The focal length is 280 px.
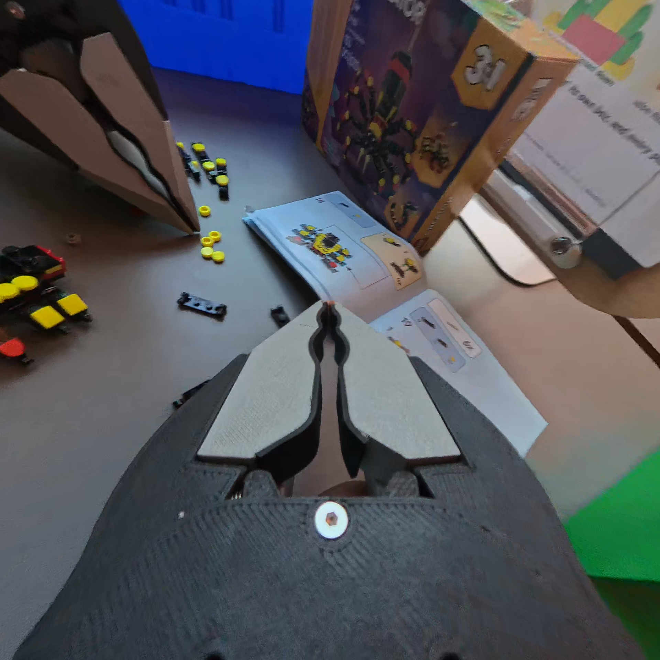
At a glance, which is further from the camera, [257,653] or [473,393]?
[473,393]

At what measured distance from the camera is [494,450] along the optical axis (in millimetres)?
66

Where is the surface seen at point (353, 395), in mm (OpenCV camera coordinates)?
(7, 19, 81)

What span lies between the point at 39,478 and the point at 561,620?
7.33 inches

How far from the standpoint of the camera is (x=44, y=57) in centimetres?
14.2

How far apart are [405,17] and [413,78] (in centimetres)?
3.1

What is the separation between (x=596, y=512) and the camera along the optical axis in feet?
0.561

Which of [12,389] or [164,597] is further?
[12,389]

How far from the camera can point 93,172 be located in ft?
0.516

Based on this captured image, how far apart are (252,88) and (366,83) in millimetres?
175

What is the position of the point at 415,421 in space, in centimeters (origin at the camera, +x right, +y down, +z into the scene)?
(2.2, 2.4, 7.3)

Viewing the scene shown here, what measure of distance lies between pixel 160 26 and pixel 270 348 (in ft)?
1.150

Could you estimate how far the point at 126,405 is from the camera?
0.477 feet

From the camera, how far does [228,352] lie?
172 mm

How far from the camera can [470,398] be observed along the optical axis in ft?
0.653

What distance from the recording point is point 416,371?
0.090m

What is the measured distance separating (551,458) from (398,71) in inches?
11.27

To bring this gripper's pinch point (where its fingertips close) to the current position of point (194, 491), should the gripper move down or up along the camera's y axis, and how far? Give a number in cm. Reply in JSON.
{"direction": "down", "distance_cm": 4.8}

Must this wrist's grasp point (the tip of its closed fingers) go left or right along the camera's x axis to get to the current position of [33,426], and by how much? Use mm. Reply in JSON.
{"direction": "left", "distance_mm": 141}

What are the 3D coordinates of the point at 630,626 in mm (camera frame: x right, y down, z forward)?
(121, 120, 112)

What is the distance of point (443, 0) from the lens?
150mm

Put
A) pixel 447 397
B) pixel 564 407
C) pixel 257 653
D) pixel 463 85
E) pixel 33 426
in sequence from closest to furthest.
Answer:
pixel 257 653
pixel 447 397
pixel 33 426
pixel 463 85
pixel 564 407

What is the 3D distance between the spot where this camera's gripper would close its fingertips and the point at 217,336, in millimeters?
76

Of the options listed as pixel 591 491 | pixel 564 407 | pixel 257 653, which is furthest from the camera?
pixel 564 407

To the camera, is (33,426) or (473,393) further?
(473,393)

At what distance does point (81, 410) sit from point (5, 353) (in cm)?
4.2

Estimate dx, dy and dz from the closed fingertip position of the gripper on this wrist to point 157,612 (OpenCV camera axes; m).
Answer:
(-0.024, 0.054, -0.113)
